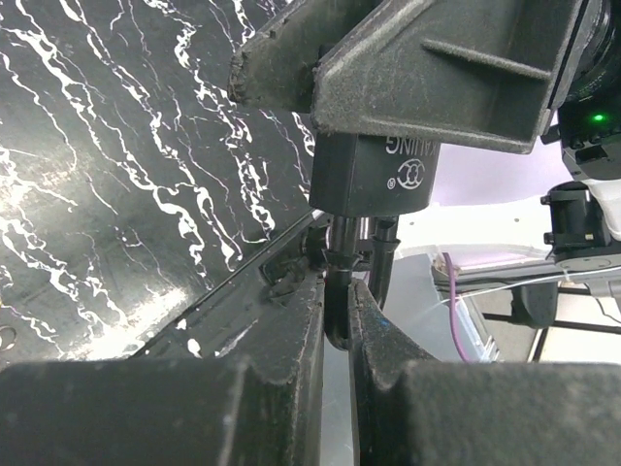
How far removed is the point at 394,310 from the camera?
0.734 metres

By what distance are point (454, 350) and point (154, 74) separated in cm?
72.6

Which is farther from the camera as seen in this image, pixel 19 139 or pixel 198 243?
pixel 198 243

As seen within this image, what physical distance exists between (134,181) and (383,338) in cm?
45.4

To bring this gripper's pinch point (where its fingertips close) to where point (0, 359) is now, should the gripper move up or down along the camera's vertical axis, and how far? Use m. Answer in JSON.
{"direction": "down", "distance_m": 0.090}

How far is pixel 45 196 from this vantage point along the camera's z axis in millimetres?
423

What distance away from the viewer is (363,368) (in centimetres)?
7.1

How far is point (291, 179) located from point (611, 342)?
2660 millimetres

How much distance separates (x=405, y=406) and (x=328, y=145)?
0.318 ft

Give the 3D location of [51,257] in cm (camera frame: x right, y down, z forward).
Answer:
(-24.6, 2.4, 41.7)

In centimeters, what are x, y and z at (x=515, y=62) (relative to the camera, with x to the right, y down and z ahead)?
(6.3, -5.2, 12.4)

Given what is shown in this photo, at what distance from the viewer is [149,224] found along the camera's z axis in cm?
48.5

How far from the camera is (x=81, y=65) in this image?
46.8 cm

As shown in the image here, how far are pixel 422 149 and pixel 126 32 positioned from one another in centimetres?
50.4

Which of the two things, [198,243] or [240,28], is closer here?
[198,243]

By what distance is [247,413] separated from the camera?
3.8cm

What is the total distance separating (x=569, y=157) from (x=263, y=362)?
24.3 cm

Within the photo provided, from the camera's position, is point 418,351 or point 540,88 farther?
point 540,88

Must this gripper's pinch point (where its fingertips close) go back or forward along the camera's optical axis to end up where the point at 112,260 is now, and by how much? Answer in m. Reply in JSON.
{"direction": "forward", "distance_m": 0.303}

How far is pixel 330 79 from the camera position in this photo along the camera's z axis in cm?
9.0

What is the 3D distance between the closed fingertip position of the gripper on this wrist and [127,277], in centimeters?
37.1

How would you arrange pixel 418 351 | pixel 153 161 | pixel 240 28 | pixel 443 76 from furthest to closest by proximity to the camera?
pixel 240 28
pixel 153 161
pixel 443 76
pixel 418 351

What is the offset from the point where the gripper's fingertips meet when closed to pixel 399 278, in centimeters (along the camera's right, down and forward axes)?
(15.5, 6.3, 60.9)

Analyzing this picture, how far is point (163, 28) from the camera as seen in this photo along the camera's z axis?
54.2cm

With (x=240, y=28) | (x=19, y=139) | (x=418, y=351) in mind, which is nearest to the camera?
(x=418, y=351)

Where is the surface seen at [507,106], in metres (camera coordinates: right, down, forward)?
(0.062, -0.040, 0.126)

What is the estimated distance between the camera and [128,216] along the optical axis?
471 millimetres
